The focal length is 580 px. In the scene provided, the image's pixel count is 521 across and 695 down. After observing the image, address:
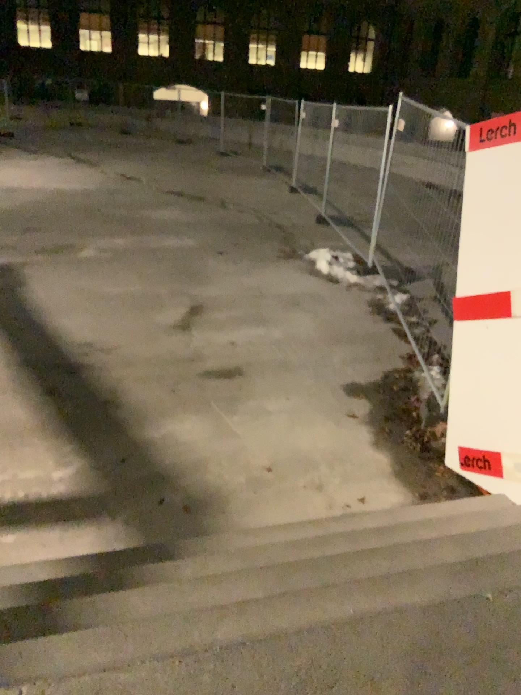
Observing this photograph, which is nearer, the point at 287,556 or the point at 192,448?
the point at 287,556

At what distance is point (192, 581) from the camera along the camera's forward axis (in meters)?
2.28

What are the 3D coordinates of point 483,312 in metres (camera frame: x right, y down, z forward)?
(1.32, -0.16, 3.45)

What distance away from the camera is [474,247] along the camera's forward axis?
3443 mm

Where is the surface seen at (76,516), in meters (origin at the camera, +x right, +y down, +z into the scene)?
(-1.00, 0.95, 3.16)

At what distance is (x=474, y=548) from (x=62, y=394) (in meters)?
3.02

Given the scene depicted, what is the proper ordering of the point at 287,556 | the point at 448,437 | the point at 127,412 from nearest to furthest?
1. the point at 287,556
2. the point at 448,437
3. the point at 127,412

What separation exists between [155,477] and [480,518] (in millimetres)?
1842

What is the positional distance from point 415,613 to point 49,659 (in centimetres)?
104

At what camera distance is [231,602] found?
198 cm

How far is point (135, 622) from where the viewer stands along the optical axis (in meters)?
1.88

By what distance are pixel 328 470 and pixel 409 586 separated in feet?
5.65

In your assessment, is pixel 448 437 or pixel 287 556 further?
pixel 448 437

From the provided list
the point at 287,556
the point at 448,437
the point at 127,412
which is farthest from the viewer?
the point at 127,412

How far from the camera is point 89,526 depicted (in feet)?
10.1

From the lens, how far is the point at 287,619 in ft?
5.98

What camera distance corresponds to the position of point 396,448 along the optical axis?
156 inches

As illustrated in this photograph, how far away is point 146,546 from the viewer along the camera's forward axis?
280 cm

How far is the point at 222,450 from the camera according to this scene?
3836 millimetres

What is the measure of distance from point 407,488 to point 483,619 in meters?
1.84

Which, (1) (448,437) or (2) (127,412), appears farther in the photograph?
(2) (127,412)

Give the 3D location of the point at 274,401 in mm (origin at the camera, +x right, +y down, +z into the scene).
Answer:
(111, 471, 4441)

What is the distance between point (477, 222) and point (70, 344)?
3.38 m
